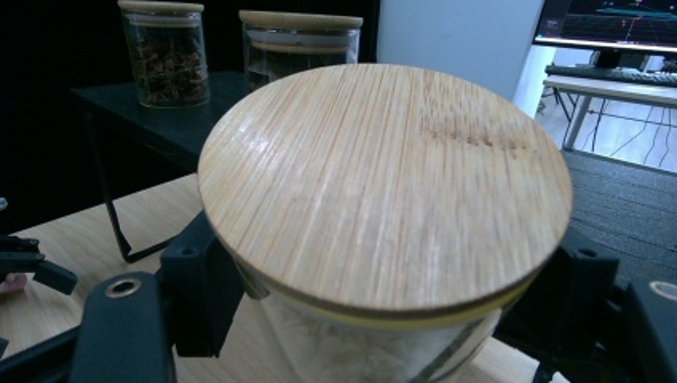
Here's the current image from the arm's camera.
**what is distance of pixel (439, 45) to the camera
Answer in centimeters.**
165.7 centimeters

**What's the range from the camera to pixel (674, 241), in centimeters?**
16.2 centimeters

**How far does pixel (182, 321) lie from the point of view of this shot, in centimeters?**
6.9 centimeters

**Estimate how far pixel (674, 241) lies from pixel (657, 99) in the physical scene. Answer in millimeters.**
1311 millimeters

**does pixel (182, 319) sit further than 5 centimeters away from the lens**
Yes

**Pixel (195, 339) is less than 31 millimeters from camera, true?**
No

